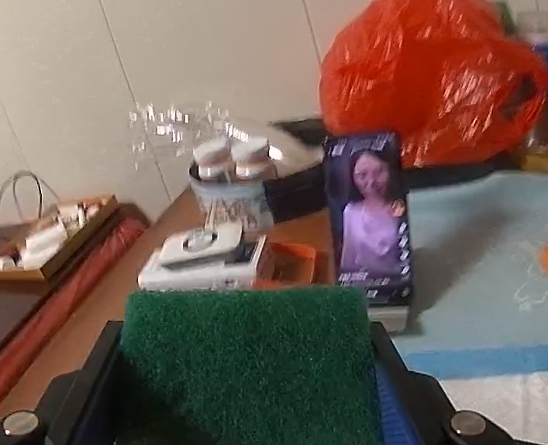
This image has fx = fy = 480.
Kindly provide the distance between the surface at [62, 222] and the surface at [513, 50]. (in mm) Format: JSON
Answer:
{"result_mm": 929}
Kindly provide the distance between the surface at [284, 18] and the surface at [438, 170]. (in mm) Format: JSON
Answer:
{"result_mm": 397}
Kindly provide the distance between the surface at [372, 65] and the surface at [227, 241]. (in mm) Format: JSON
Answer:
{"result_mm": 272}
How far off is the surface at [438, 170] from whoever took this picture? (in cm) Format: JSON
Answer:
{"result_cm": 55.7}
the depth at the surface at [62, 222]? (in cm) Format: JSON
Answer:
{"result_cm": 99.0}
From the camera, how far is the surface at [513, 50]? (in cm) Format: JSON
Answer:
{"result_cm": 47.7}
